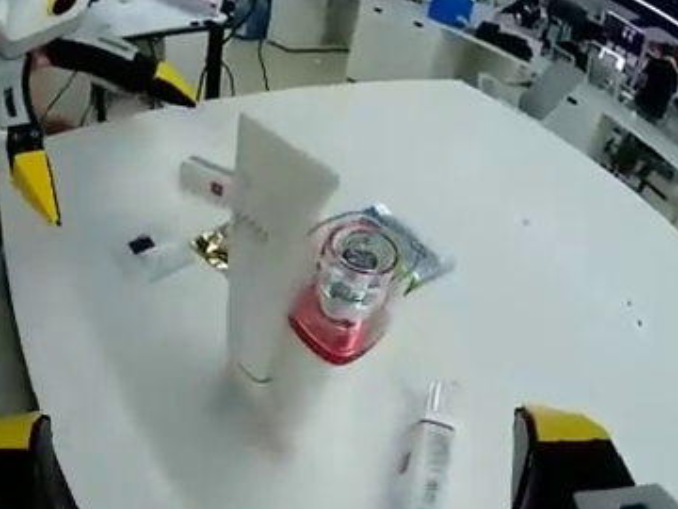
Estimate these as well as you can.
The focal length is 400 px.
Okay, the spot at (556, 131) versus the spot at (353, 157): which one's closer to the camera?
The spot at (353, 157) is nearer the lens.
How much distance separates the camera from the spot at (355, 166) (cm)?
53.6 cm or so.
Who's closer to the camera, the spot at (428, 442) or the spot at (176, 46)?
Going with the spot at (428, 442).
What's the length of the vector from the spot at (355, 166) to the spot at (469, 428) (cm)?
I get 37.0 cm.
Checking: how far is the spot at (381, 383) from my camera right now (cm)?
Roughly 29.8 cm from the viewpoint.
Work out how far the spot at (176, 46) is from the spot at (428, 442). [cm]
207.5 cm
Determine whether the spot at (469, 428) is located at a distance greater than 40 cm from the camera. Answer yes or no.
no
